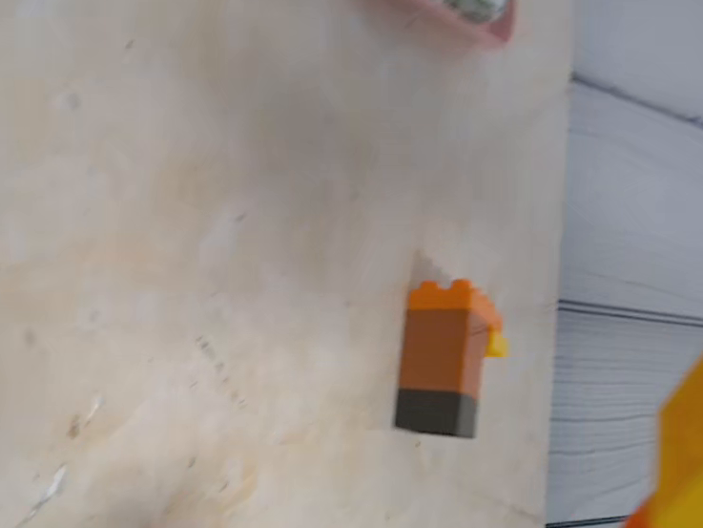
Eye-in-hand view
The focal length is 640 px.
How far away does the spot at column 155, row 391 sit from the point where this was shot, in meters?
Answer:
0.175
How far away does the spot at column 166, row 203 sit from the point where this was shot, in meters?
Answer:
0.184
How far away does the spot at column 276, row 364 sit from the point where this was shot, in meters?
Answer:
0.239
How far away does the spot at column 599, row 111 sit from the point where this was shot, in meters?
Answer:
0.751
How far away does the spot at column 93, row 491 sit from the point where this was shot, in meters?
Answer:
0.151
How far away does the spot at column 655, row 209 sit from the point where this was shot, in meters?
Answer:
0.729
